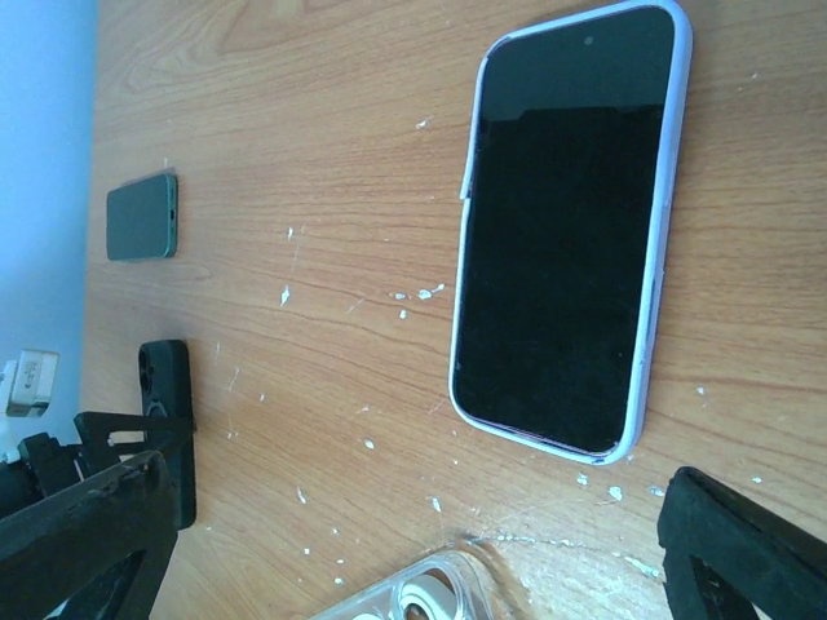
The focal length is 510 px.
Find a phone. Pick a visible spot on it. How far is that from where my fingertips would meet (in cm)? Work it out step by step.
Where the fingertips would meet: at (420, 479), depth ≈ 9.6 cm
Phone: at (578, 116), depth ≈ 17.1 cm
Ahead = object depth - fingertip depth = 17.1 - 9.6 = 7.5 cm
Right of the fingertips ≈ 5.5 cm
Down from the fingertips ≈ -9.8 cm
Distance = sqrt(ahead^2 + right^2 + down^2) = sqrt(7.5^2 + 5.5^2 + (-9.8)^2) = 13.5 cm
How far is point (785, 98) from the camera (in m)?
0.14
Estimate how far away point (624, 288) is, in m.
0.16
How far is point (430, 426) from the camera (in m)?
0.23
